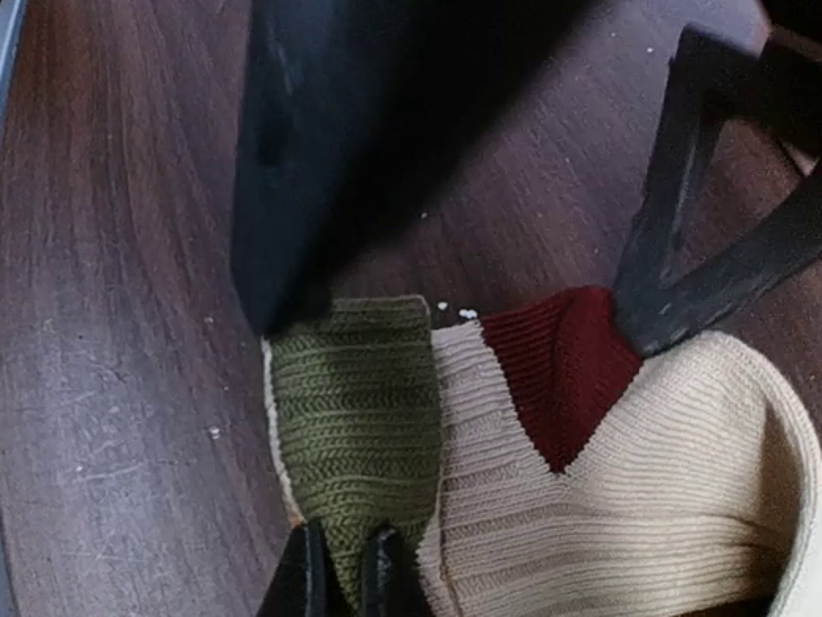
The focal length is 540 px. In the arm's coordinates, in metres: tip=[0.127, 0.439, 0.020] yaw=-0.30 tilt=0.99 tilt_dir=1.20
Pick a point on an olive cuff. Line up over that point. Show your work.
Olive cuff: at (354, 422)
Spot straight below the gripper: (346, 546)
Error right in the picture ≈ 0.001 m
Error up in the picture ≈ 0.021 m
Picture right, in the arm's axes = (cos(yaw), sin(yaw)) = (cos(-0.30), sin(-0.30)) = (0.955, -0.296)
Picture up, in the arm's axes = (-sin(yaw), cos(yaw)) = (0.296, 0.955)
Move = error right × picture right + error up × picture up = 0.001 × (0.955, -0.296) + 0.021 × (0.296, 0.955) = (0.007, 0.020) m
Goal = tip + move = (0.127, 0.439) + (0.007, 0.020) = (0.134, 0.459) m
Distance to move = √(0.007² + 0.020²) = 0.021 m
Already lined up (within 0.02 m)? 0.021 ≥ 0.02, so no
